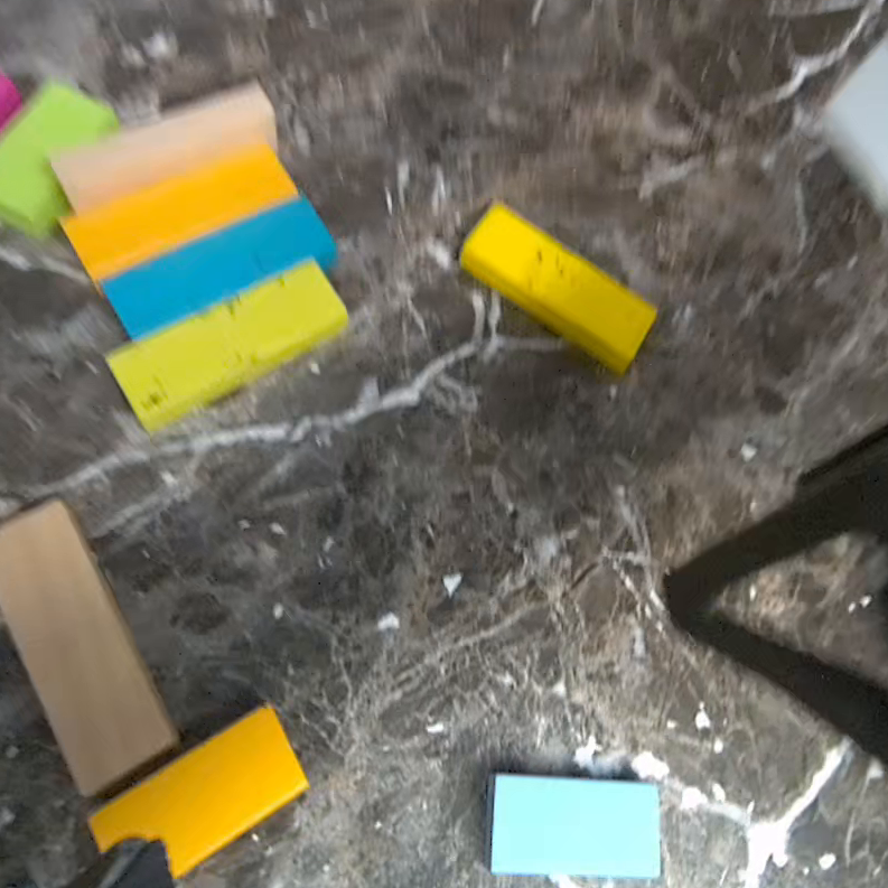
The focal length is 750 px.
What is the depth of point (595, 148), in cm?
39.7
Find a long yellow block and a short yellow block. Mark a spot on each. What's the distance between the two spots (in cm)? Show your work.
Long yellow block: at (517, 259), depth: about 34.3 cm
Short yellow block: at (220, 791), depth: about 24.0 cm
Difference in the image plane: about 20.4 cm
Depth difference = 34.3 - 24.0 = 10.3 cm
Total distance = sqrt(difference in the image plane^2 + depth difference^2) = sqrt(20.4^2 + 10.3^2) = 22.9 cm
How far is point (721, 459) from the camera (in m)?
0.344
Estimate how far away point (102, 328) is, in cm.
30.6
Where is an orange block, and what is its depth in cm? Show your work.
Position in the image: (137, 226)
Edge pixels: (76, 252), (284, 169)
Span in the image = sqrt((284 - 76)^2 + (252 - 169)^2) = 224 px
Real span: about 9.0 cm
Depth = focal length * real span / span in the image = 750 * 9.0 / 224 = 30.1 cm
